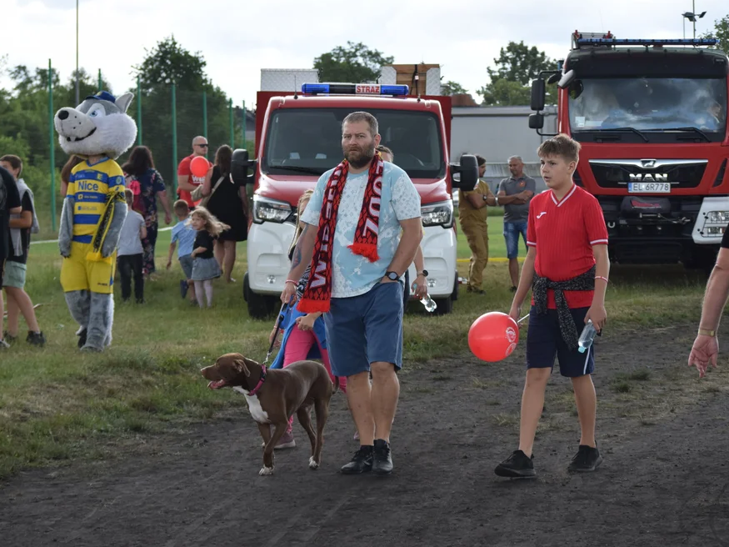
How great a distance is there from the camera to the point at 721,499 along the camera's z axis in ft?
20.0

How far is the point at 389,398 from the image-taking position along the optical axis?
690cm

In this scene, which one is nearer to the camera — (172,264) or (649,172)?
(649,172)

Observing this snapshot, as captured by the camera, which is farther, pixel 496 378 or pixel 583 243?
pixel 496 378

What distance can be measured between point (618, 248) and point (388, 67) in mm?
4395

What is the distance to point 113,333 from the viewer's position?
42.5 feet

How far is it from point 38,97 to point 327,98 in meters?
20.8

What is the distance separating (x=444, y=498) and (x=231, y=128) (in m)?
36.3

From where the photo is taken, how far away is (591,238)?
6.70 m

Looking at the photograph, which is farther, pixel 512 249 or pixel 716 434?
pixel 512 249

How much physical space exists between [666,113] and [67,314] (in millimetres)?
8421

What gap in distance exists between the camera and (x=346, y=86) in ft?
50.6

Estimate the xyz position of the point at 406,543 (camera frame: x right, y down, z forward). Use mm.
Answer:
(188, 1195, 5435)

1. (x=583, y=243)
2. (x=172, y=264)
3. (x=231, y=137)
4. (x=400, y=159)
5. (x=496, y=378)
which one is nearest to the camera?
(x=583, y=243)

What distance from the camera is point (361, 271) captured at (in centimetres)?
672

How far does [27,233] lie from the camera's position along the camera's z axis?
1240 cm

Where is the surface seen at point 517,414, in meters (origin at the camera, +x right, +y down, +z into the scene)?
(1.09, 1.00, 8.72)

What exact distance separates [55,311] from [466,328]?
5.53 metres

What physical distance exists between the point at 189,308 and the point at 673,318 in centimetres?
589

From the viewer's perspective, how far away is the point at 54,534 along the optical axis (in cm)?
571

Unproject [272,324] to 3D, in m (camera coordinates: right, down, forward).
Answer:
(-0.99, 0.55, 13.23)

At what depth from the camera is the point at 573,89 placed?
16908mm

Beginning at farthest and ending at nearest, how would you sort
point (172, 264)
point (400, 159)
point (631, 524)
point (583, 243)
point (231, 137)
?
point (231, 137) > point (172, 264) > point (400, 159) > point (583, 243) > point (631, 524)
